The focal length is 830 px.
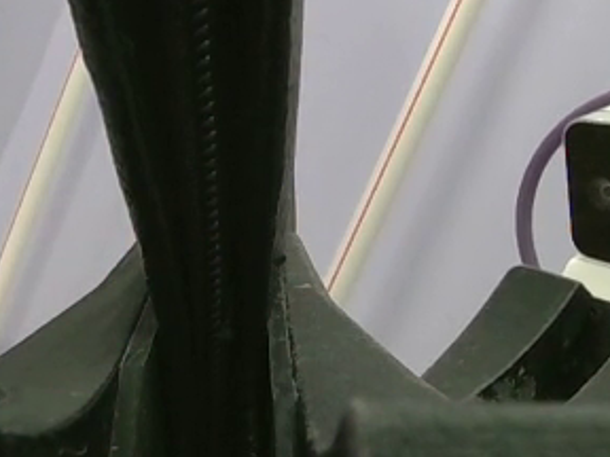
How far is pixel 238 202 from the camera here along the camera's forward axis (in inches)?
3.20

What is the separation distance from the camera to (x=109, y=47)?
0.067 metres

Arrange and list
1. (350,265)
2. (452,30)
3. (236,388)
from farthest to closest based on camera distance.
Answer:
(350,265) → (452,30) → (236,388)

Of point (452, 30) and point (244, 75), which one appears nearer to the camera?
point (244, 75)

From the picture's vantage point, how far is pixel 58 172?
96.1 centimetres

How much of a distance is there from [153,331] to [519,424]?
68mm

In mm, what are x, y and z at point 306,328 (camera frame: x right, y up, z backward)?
(0, -12, -98)

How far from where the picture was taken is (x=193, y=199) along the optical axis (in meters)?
0.079

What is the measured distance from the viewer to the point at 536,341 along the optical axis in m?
0.197

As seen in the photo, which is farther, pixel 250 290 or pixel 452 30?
pixel 452 30

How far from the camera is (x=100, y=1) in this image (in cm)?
6.4

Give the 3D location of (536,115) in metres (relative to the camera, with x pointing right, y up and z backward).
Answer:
(0.210, 0.104, -0.761)

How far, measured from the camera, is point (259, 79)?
73 millimetres

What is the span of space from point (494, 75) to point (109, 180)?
0.443 meters

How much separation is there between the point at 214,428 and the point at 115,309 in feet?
0.061

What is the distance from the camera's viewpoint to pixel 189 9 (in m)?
0.066

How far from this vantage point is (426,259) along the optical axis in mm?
811

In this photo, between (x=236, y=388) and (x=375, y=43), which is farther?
(x=375, y=43)

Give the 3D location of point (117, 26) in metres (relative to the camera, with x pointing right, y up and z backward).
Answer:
(-0.015, 0.016, -0.066)

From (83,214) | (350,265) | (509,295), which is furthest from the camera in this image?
(83,214)

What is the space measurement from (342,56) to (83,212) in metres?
0.356

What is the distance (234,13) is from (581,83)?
73.2cm

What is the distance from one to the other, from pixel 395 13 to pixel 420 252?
0.234 m
